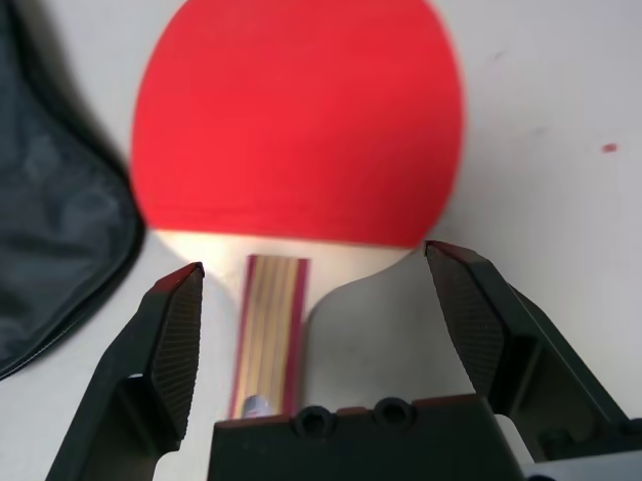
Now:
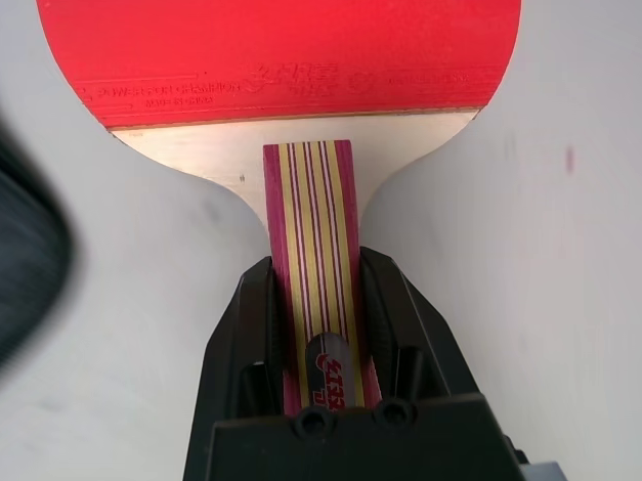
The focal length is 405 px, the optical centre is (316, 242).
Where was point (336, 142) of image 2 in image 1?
moved
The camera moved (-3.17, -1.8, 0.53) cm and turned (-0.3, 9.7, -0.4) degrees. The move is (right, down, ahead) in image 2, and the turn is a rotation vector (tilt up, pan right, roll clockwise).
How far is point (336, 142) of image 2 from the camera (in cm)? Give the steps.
Same point in image 1: it moved, so can't triangulate
Estimated depth ~ 11.7 cm
